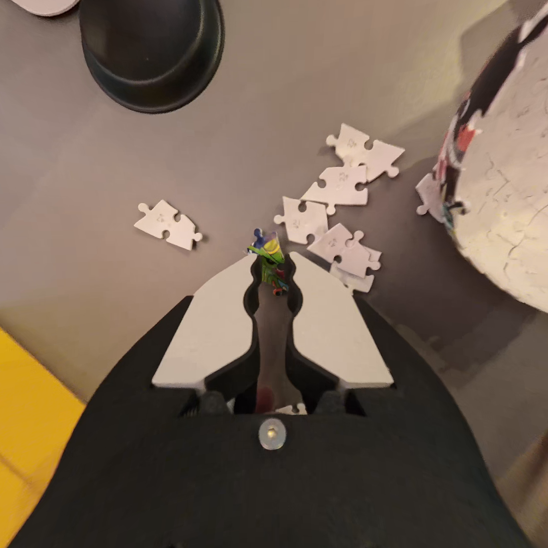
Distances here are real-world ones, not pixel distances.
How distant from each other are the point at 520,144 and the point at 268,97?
0.482 feet

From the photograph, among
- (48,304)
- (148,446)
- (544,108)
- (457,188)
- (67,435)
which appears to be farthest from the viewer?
(48,304)

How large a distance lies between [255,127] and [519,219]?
0.553 feet

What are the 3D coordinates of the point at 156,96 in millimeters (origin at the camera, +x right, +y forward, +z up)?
(-72, 141, 109)

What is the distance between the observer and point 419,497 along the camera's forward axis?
0.134ft

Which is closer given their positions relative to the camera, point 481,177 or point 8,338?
point 481,177

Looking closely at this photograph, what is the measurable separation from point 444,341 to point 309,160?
0.14m

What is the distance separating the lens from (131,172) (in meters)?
0.15

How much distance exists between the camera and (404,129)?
14.0 cm

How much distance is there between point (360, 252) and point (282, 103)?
4.12 inches

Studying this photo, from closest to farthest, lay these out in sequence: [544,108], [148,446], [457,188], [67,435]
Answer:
[148,446] → [457,188] → [544,108] → [67,435]

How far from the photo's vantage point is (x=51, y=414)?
0.472 ft

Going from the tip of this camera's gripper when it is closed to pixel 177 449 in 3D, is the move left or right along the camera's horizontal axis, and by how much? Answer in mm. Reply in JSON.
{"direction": "left", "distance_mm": 20}

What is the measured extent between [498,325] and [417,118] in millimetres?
137

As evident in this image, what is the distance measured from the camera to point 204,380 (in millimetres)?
63

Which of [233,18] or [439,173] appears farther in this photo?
[233,18]

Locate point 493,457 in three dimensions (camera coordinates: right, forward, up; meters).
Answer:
(0.143, 0.149, -0.119)

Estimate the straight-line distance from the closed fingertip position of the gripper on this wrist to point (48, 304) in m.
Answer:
0.16

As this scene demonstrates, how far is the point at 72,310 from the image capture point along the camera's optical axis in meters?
0.16

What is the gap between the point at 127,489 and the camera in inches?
1.63

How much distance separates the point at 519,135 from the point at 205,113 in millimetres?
182

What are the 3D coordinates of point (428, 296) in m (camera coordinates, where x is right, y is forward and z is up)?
(0.098, 0.146, -0.014)

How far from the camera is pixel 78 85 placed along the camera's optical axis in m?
0.15

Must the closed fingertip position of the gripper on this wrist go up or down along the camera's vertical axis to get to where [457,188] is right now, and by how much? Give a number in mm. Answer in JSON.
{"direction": "up", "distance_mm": 22}

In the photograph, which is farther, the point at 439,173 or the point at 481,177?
the point at 481,177

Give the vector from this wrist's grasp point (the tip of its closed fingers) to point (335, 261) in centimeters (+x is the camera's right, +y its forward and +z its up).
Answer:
(3.9, 0.3, -0.2)

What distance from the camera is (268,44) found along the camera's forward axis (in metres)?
0.14
